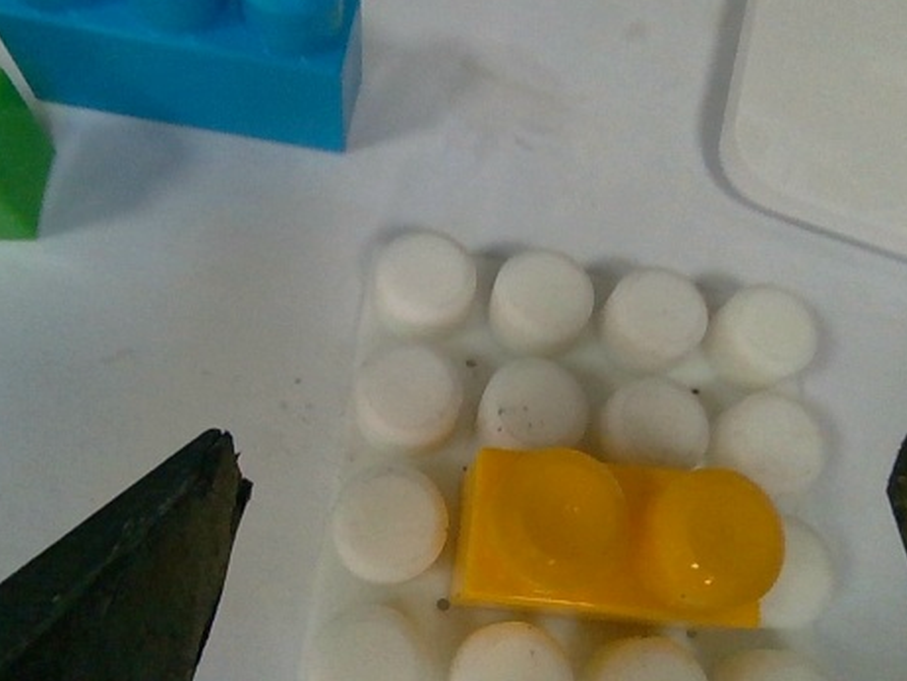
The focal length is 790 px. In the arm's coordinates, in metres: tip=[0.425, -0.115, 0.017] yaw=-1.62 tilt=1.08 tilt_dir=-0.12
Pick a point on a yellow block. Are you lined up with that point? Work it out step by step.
Yellow block: at (618, 534)
Spot straight below the gripper: (476, 581)
Gap right in the picture ≈ 0.026 m
Gap up in the picture ≈ 0.007 m
Picture right, in the arm's axes = (cos(yaw), sin(yaw)) = (cos(-1.62), sin(-1.62)) = (-0.049, -0.999)
Picture up, in the arm's axes = (-sin(yaw), cos(yaw)) = (0.999, -0.049)
Move = gap right · picture right + gap up · picture up = 0.026 · (-0.049, -0.999) + 0.007 · (0.999, -0.049) = (0.006, -0.026) m
Target = tip + move = (0.425, -0.115) + (0.006, -0.026) = (0.431, -0.141) m
Length of the move = √(0.006² + (-0.026)²) = 0.027 m
Lined up (within 0.02 m)? 0.027 ≥ 0.02, so no
